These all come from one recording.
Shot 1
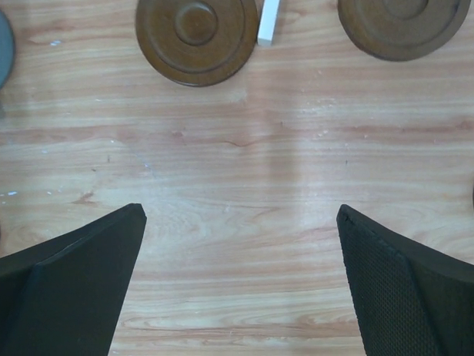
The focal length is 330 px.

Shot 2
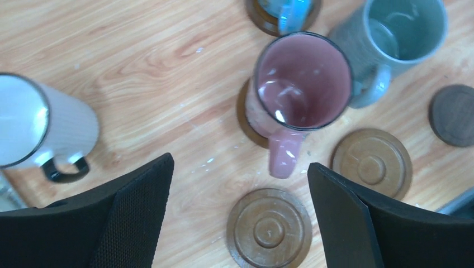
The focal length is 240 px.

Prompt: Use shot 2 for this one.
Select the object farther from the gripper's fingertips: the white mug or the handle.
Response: white mug

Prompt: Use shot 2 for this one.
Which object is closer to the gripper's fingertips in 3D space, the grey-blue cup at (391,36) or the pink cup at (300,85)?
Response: pink cup

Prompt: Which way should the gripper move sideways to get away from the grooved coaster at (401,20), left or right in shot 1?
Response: left

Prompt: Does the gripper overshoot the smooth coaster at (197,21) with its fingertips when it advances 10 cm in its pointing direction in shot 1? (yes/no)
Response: no

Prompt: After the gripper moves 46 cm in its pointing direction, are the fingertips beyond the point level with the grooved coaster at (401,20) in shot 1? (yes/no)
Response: yes

